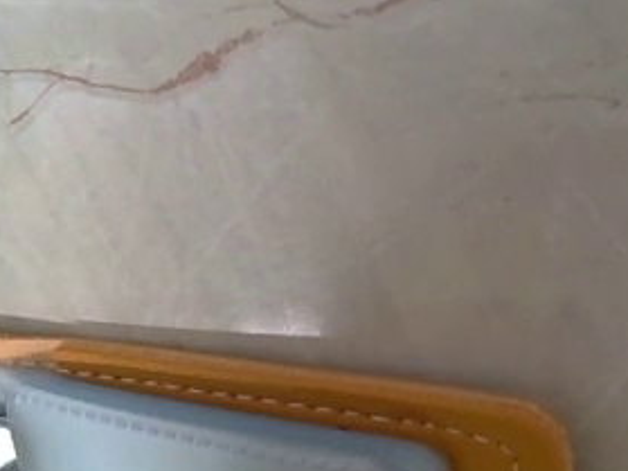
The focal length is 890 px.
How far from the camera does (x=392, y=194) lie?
0.080m

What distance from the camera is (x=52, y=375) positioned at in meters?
0.103

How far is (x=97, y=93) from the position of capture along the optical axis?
9.0 cm

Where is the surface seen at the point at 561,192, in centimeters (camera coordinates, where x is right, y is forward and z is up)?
(2.1, 7.3, 0.4)

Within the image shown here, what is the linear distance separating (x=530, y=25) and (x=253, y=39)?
2.5cm

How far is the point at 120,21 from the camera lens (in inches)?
3.41

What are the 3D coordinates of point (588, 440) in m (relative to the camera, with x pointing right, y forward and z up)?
(0.025, 0.079, -0.019)

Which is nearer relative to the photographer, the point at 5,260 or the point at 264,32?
the point at 264,32

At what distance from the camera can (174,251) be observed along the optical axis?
3.65 inches

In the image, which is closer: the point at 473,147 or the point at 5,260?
the point at 473,147

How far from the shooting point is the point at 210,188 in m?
0.088

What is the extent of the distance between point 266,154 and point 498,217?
23mm

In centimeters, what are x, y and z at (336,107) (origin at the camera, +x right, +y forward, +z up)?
(0.2, 7.9, 1.1)

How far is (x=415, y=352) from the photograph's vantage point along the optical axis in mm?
84

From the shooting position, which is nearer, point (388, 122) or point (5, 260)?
point (388, 122)

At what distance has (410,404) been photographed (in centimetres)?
8.1

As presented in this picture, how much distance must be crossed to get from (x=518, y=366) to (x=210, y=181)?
34 millimetres

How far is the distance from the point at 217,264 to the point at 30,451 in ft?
0.114

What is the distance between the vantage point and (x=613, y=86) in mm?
68

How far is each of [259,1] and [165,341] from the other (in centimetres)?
3.8
